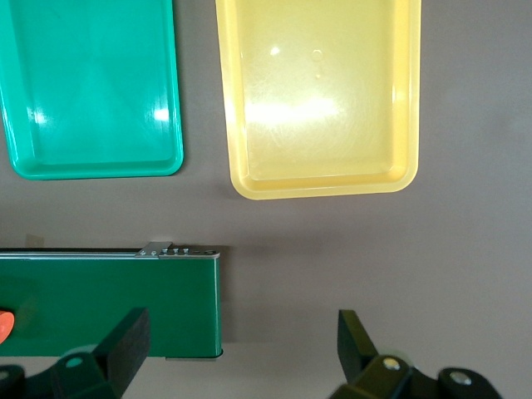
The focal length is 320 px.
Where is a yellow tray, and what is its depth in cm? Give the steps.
Location: (320, 74)
Opposite edges: (224, 99), (418, 99)
Span in pixels = 418 − 224 = 194 px
Physical span ≈ 26.5 cm
Distance = focal length × physical span ÷ span in pixels = 320 × 26.5 ÷ 194 = 43.7 cm
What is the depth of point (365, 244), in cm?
49.7
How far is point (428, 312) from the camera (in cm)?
51.6
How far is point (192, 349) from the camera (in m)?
0.460
